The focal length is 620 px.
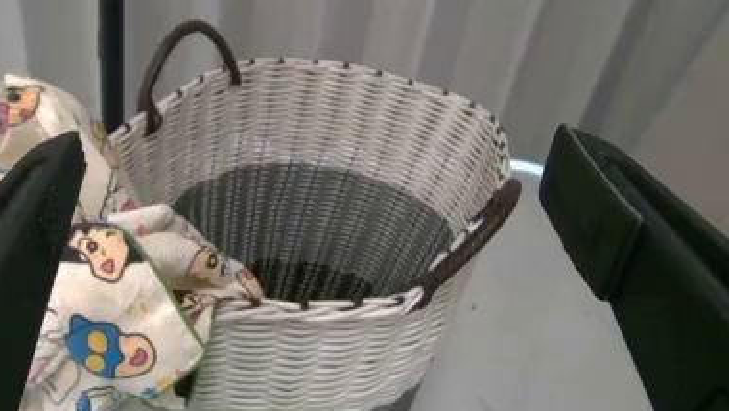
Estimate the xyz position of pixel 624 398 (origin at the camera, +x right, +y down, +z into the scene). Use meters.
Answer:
(0.394, 0.295, 1.042)

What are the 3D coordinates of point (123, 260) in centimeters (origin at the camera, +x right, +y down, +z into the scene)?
(-12.6, 2.9, 31.4)

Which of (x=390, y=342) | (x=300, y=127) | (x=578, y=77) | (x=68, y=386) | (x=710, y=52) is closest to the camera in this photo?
(x=68, y=386)

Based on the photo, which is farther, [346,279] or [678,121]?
[678,121]

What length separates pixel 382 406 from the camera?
52.6 centimetres

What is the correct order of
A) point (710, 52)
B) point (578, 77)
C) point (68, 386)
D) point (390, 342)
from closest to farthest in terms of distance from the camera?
point (68, 386) → point (390, 342) → point (710, 52) → point (578, 77)

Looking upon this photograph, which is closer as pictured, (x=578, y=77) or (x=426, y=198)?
(x=426, y=198)

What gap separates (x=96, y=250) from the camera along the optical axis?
30.9 centimetres

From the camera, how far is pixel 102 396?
1.257 ft

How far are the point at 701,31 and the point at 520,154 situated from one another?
43.6 cm

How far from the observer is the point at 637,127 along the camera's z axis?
1.521 meters

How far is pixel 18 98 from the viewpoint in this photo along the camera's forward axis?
36.9 centimetres

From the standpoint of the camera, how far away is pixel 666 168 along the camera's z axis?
1.262 m

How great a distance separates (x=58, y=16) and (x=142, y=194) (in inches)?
28.37

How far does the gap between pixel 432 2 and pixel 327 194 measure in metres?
0.605

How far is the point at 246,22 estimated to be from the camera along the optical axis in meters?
1.170

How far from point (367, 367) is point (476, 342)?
2.040 feet

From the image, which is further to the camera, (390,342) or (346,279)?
(346,279)

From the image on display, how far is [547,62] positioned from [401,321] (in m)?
1.097

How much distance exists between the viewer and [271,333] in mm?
418

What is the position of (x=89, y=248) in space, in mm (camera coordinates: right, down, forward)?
(-143, 23, 308)

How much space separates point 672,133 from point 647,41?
11.10 inches

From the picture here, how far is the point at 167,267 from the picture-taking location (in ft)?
1.142
